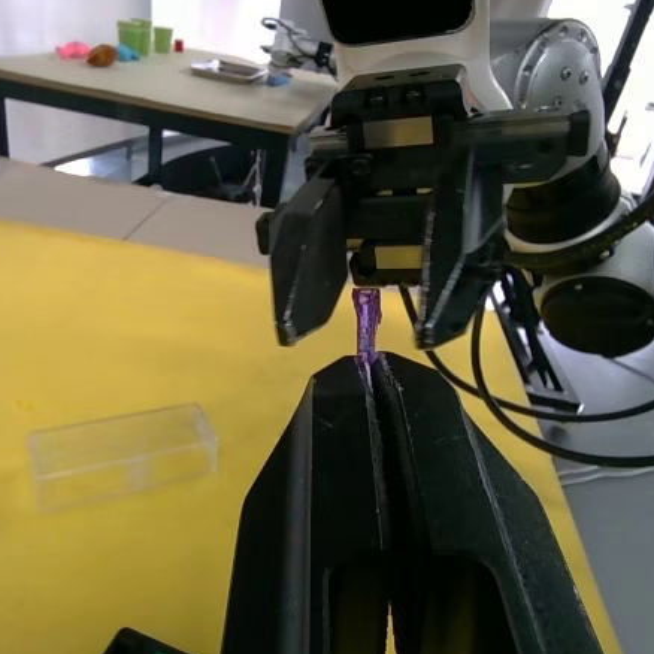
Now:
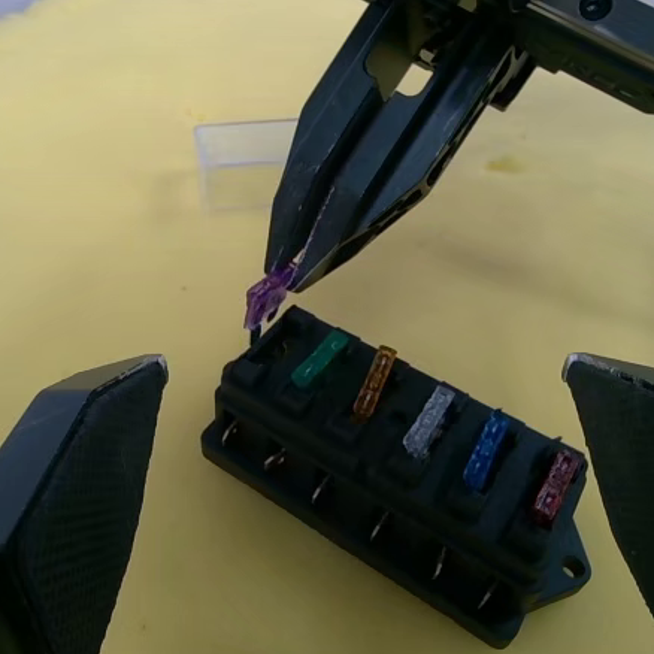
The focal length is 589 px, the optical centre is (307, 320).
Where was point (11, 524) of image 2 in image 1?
on the gripper
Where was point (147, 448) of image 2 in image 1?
on the gripper
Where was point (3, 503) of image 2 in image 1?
on the gripper
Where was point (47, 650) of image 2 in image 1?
on the gripper
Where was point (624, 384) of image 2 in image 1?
on the gripper
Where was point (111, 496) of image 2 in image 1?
on the gripper
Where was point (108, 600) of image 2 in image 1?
on the gripper
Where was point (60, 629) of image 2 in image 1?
on the gripper
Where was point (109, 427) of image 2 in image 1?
on the gripper
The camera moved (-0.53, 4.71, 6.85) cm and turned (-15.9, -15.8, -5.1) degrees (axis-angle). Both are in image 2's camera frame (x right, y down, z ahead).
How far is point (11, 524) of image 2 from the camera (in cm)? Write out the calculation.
Match in image 1: it moves with the camera, so can't triangulate
Estimated depth ~ 5.7 cm
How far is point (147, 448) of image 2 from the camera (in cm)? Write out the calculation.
Match in image 1: it moves with the camera, so can't triangulate
Estimated depth ~ 9.4 cm
